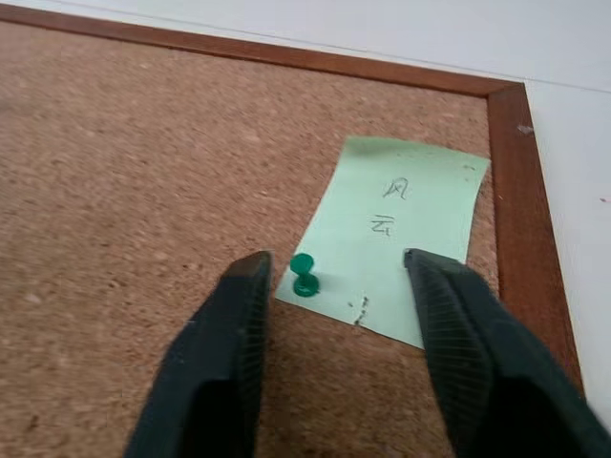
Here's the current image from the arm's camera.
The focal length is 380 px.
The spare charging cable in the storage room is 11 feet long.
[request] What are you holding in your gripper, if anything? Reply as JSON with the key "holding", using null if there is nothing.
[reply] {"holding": null}
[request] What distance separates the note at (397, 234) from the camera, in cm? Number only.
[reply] 12.2
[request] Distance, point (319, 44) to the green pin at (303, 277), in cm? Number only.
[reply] 16.8
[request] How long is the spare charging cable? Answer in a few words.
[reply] 11 feet
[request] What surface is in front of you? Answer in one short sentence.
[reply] It is a brown cork board with a wooden frame.
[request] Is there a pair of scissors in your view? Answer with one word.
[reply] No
